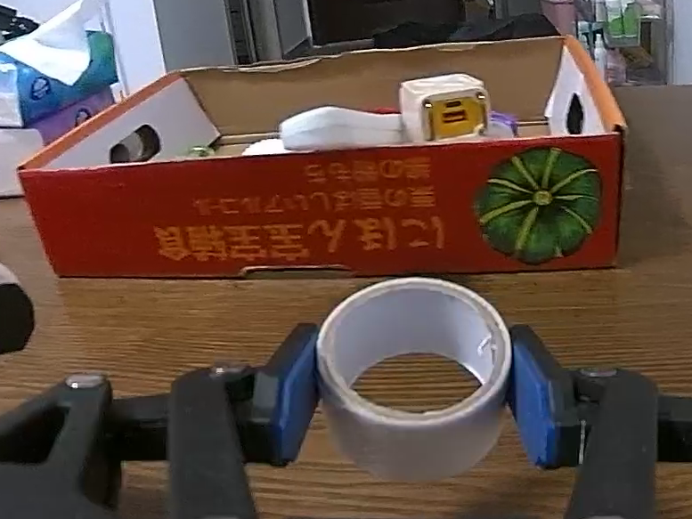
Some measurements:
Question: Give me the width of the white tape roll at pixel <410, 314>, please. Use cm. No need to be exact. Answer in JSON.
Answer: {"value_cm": 4}

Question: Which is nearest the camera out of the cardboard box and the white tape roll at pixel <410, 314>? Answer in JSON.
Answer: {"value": "white tape roll"}

